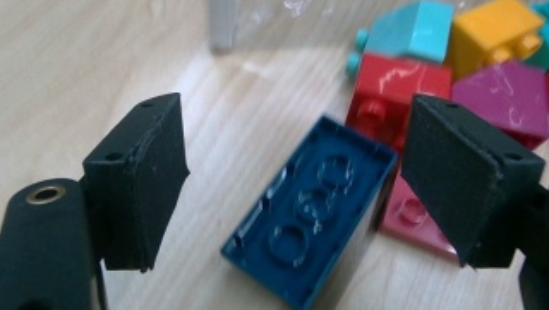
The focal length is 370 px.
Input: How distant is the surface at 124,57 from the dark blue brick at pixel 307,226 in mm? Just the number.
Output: 120
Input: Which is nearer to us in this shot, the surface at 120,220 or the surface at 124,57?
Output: surface at 120,220
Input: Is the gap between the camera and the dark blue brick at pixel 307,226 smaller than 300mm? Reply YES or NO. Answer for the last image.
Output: YES
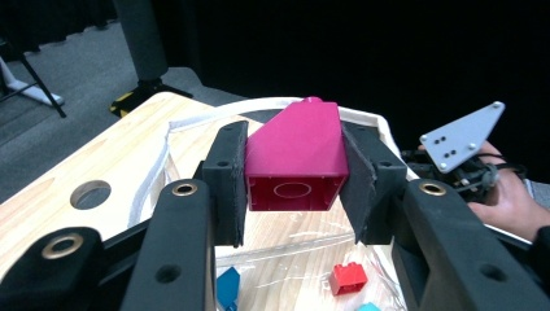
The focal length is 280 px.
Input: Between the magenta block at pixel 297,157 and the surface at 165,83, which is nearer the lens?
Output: magenta block at pixel 297,157
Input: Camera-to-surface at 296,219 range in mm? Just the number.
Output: 375
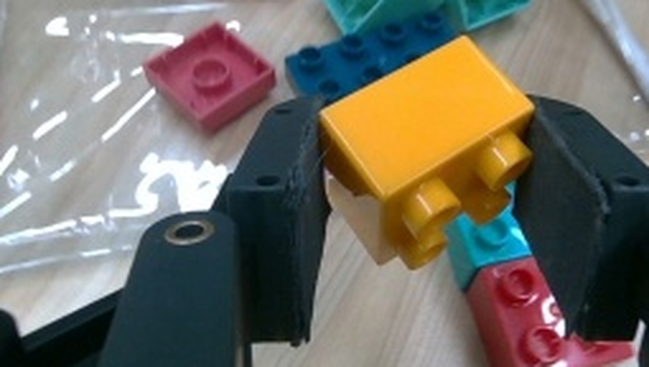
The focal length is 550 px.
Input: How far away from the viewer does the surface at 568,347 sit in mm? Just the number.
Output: 133
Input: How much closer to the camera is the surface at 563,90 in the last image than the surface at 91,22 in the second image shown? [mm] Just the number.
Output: 1960
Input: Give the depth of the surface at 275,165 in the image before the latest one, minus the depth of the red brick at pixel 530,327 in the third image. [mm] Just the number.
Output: -29
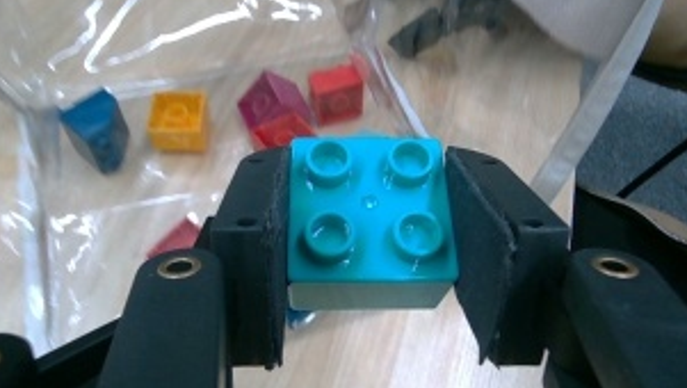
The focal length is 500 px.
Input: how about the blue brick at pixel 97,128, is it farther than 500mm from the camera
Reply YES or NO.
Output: NO
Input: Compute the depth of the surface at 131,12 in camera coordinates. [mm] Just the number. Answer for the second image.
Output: 1248
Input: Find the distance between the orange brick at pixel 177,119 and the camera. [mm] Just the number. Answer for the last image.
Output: 301
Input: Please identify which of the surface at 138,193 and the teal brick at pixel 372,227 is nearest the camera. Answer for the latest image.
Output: teal brick at pixel 372,227
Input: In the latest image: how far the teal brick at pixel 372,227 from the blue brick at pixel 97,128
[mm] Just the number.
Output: 225
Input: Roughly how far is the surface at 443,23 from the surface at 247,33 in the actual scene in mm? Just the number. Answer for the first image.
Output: 89
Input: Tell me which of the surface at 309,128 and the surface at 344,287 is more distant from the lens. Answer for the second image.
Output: surface at 344,287
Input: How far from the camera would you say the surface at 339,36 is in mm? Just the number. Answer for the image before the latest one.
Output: 217
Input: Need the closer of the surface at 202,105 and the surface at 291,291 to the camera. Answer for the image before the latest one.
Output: surface at 291,291
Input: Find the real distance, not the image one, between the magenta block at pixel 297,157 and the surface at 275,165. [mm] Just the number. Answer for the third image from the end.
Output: 9
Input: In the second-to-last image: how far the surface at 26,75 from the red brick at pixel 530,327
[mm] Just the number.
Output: 188
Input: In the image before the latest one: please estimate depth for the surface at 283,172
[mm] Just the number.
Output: 85
